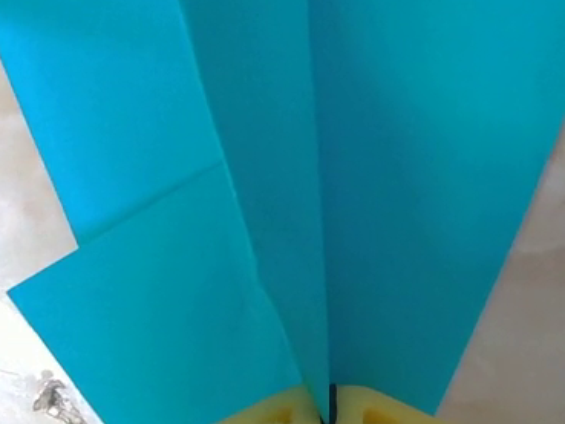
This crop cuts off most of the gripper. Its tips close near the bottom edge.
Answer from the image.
(1) Quick sanity check: is the teal paper sheet near x=293, y=40 closer than 10 centimetres to the end effector tips? Write 1 for yes and 0 for no.
Solution: 1
